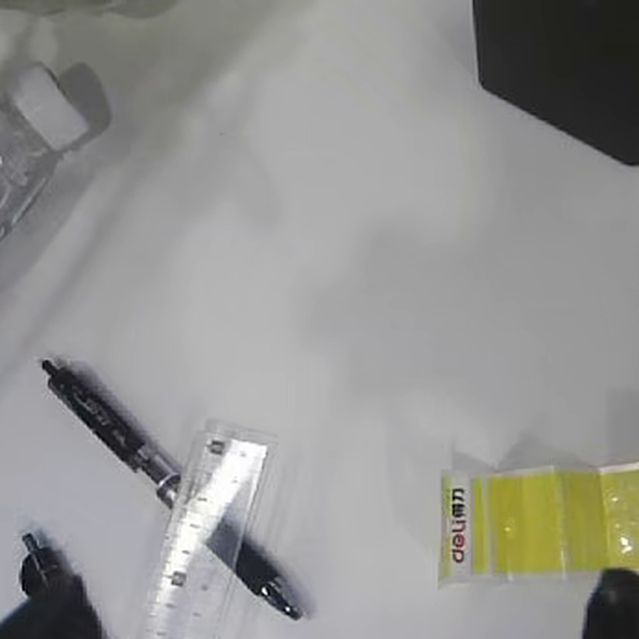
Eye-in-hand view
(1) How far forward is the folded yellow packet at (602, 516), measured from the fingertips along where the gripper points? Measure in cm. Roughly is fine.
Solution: 17
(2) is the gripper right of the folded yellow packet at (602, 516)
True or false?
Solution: False.
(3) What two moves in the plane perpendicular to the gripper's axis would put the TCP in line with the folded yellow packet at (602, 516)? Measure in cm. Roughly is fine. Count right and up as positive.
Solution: 10, -9
